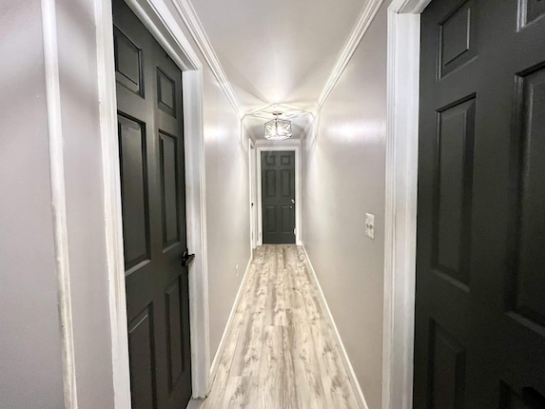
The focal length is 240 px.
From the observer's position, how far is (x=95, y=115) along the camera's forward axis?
26.4 inches

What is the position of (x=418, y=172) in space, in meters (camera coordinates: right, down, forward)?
(0.59, -0.13, 0.99)

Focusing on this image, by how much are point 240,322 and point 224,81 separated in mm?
2240

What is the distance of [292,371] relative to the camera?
1.80 metres

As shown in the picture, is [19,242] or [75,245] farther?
[75,245]

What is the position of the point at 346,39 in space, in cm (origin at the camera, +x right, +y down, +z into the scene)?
(47, -105, 151)

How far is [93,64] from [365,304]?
1.60m

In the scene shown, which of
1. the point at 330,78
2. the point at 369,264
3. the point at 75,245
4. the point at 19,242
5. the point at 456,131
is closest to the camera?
the point at 19,242

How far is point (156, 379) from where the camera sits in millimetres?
1130

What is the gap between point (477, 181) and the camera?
690 millimetres

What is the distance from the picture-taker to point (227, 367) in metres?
1.85

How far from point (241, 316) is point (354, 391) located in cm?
126

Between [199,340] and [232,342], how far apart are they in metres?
0.68

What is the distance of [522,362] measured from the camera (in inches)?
22.9

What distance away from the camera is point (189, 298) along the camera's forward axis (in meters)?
1.53

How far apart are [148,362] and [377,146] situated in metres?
1.43

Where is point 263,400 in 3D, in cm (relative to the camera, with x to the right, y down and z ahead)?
(-5, 121, 156)

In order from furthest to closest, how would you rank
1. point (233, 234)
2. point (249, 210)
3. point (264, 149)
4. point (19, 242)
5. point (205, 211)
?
1. point (264, 149)
2. point (249, 210)
3. point (233, 234)
4. point (205, 211)
5. point (19, 242)

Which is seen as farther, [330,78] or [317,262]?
[317,262]

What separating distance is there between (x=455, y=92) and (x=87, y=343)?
1.28 meters

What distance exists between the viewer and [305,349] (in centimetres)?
203

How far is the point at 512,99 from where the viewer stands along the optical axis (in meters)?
0.58

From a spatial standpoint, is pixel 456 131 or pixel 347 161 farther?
pixel 347 161
